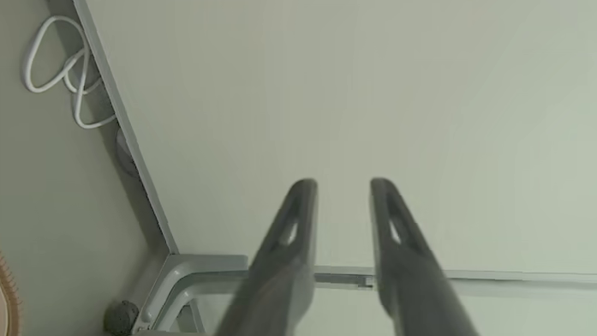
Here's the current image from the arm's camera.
* **point [583, 249] z-depth:** 75.4 cm
* **distance from point [293, 45] to point [459, 249]:** 51.7 cm
* **range point [430, 44] to point [54, 154]:** 62.0 cm
* **distance from camera to point [54, 154]:** 72.5 cm
